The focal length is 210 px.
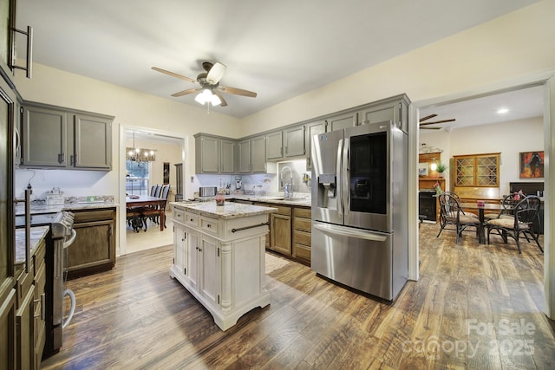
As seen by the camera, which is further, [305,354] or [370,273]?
[370,273]

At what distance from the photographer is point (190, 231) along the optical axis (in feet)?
7.44

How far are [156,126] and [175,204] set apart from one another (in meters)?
2.26

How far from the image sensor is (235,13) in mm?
2037

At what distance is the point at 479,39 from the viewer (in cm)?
220

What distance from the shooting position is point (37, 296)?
122 centimetres

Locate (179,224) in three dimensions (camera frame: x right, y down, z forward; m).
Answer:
(-1.15, 0.47, 2.47)

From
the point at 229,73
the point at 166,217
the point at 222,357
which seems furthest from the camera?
the point at 166,217

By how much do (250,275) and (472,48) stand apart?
10.8 ft

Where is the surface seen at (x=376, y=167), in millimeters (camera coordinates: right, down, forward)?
(1045, -183, 2207)

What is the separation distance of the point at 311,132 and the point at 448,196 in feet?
11.0

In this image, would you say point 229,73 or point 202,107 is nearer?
point 229,73

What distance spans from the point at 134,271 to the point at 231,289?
1892 millimetres

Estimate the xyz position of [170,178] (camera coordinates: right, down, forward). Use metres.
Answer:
(-4.30, -0.24, 8.42)

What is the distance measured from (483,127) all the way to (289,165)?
5917 mm

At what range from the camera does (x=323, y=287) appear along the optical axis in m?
2.48

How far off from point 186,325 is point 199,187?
10.1 ft

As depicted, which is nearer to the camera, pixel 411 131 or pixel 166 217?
pixel 411 131

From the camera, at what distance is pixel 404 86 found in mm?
2715

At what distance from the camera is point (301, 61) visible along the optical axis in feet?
9.34

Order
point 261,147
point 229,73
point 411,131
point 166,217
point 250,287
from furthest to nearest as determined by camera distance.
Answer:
point 166,217 > point 261,147 > point 229,73 > point 411,131 > point 250,287

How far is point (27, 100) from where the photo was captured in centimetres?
281

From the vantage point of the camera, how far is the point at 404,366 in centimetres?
142
